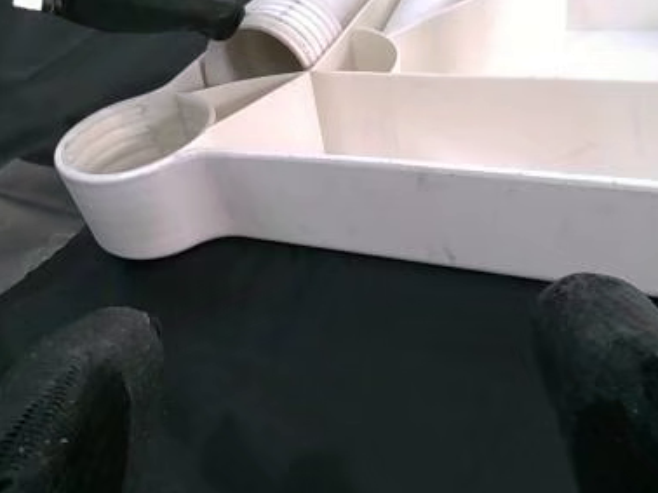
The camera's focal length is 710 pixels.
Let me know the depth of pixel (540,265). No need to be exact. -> 0.20 meters
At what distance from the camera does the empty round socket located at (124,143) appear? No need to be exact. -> 0.28 meters
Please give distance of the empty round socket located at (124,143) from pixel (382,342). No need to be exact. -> 0.14 meters
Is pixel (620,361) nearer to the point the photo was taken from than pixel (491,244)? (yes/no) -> yes
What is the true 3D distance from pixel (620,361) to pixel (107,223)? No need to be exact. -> 0.20 meters
